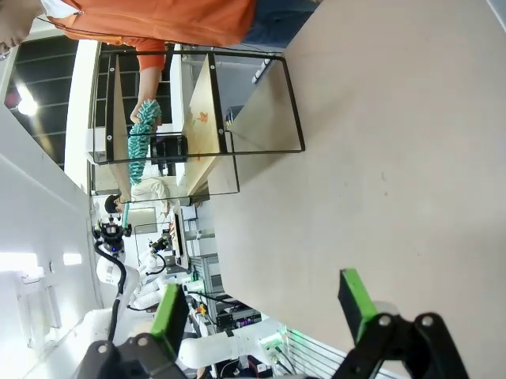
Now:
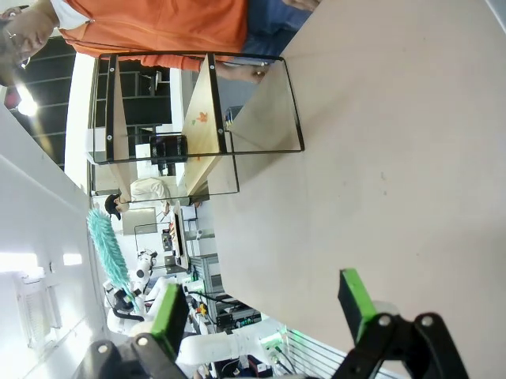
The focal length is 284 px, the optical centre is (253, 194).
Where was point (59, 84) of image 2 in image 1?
[59, 84]
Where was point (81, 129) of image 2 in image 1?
[81, 129]
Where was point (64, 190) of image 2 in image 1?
[64, 190]
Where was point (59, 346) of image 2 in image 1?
[59, 346]
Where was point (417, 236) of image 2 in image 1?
[417, 236]
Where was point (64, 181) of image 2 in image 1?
[64, 181]
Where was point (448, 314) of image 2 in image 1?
[448, 315]
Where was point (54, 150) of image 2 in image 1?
[54, 150]
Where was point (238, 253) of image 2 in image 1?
[238, 253]
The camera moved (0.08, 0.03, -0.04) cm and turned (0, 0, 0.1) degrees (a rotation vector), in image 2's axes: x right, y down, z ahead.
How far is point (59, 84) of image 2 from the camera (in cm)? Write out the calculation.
In image 1: (59, 84)
Lens distortion: too large to triangulate
Depth by eye: about 475.2 cm
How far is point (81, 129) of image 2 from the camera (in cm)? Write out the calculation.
In image 1: (81, 129)
Lens distortion: too large to triangulate
Depth by eye: about 490.4 cm
